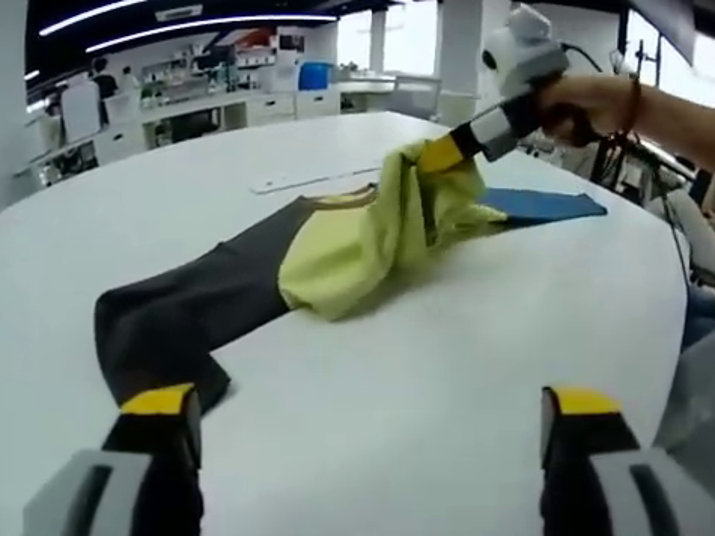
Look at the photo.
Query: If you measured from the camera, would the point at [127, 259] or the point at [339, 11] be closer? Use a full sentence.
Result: Looking at the point at [127, 259] and the point at [339, 11], what sits nearer the lens is the point at [127, 259].
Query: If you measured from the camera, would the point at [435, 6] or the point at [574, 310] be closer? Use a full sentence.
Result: Looking at the point at [435, 6] and the point at [574, 310], what sits nearer the lens is the point at [574, 310].
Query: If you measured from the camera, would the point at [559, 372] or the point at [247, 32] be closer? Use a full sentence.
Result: Looking at the point at [559, 372] and the point at [247, 32], what sits nearer the lens is the point at [559, 372].
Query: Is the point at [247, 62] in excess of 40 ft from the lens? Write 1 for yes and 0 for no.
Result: 0
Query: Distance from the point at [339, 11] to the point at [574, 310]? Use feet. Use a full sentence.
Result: A straight line from the point at [574, 310] to the point at [339, 11] would be 26.2 ft long.
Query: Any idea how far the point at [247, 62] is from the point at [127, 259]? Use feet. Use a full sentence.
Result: distance from the point at [247, 62] to the point at [127, 259] is roughly 20.8 ft
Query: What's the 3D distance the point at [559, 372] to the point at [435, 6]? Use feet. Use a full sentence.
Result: The direct distance between the point at [559, 372] and the point at [435, 6] works out to 20.6 ft.
